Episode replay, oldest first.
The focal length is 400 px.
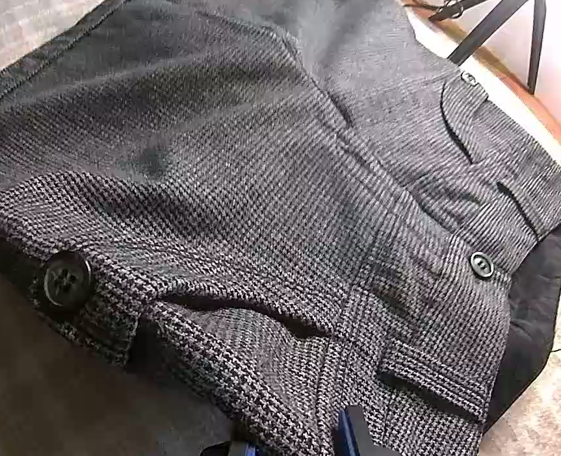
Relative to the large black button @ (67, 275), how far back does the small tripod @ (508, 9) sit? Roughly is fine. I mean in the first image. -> 24 cm.
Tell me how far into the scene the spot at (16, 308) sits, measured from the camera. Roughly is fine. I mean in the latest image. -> 16 cm.
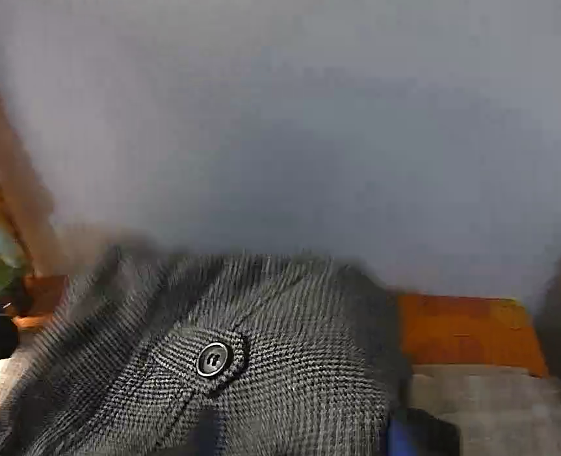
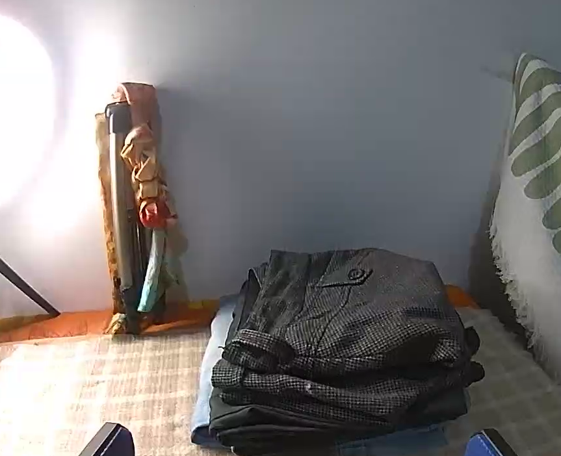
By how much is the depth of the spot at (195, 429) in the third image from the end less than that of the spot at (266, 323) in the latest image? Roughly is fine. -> 23 cm.
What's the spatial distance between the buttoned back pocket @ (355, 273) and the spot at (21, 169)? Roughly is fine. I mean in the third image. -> 47 cm.
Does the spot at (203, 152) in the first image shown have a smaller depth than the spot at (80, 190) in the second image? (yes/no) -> Yes.
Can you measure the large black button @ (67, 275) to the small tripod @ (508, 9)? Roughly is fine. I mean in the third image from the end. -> 47 cm.
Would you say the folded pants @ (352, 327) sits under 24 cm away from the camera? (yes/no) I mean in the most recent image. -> No.
